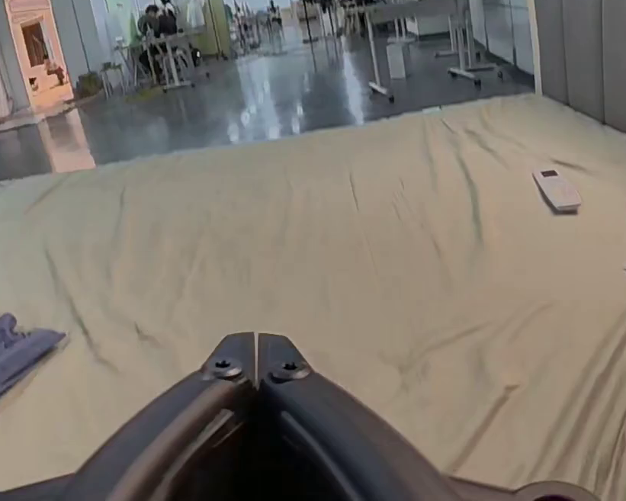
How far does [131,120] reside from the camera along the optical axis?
4.099 m

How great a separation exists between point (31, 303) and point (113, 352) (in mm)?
221

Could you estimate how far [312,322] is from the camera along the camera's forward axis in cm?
50.6

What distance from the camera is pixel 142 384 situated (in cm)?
44.2

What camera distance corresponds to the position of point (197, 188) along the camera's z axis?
0.903m

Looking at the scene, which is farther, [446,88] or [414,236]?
[446,88]

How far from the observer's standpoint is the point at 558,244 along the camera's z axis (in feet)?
1.766

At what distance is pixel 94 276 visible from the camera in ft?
2.103

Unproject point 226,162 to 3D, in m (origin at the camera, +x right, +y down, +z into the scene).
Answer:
(-0.211, -0.215, 1.032)

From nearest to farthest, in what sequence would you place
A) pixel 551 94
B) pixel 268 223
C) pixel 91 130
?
pixel 268 223, pixel 551 94, pixel 91 130

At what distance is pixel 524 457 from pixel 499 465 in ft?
0.073

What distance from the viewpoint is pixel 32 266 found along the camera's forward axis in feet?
2.249

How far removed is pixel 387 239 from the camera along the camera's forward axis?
63.3 cm

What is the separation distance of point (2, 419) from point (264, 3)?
729.1 centimetres

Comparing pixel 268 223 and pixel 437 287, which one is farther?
pixel 268 223

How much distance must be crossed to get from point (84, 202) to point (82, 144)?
3.283 metres

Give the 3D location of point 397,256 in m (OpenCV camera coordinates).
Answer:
(0.116, 0.011, 0.594)

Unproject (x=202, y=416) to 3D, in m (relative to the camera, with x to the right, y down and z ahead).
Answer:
(-0.021, 0.034, 0.082)

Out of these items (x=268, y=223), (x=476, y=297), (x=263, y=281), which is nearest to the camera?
(x=476, y=297)

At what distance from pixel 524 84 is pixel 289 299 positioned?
3128 millimetres

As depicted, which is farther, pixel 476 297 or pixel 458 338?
pixel 476 297

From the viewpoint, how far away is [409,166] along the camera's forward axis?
835 mm

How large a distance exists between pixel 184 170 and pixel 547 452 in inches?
37.33
